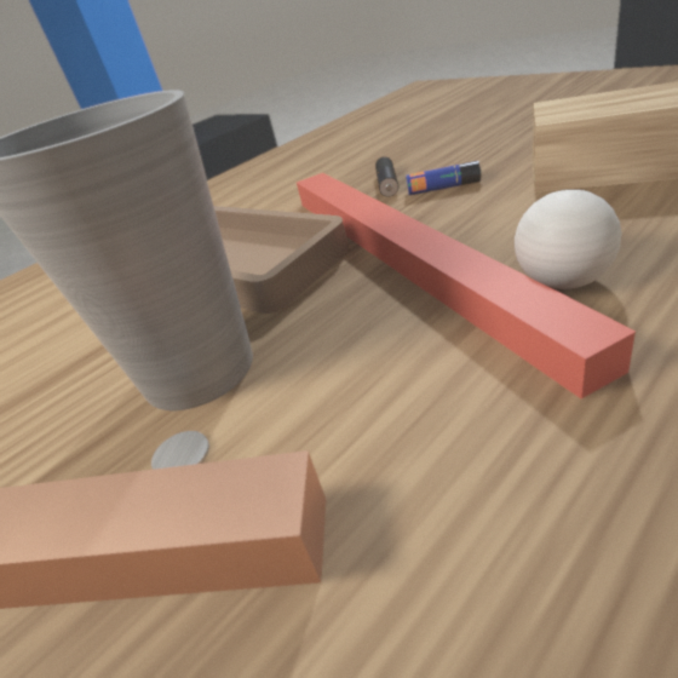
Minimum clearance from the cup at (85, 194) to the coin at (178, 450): 1.5 centimetres
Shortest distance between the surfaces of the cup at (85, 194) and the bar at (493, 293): 8.8 centimetres
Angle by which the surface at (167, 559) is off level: 90°
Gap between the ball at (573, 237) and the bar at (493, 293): 0.7 centimetres
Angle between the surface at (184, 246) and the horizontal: 84°
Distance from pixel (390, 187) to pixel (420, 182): 2.3 centimetres
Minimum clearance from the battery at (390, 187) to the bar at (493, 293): 2.4 centimetres
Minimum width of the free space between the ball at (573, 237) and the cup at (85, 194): 12.6 centimetres
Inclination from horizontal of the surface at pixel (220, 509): 0°
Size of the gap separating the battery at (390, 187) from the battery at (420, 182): 0.6 centimetres
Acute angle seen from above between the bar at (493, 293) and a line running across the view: 64°
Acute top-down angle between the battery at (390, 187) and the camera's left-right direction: 90°
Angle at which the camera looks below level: 35°
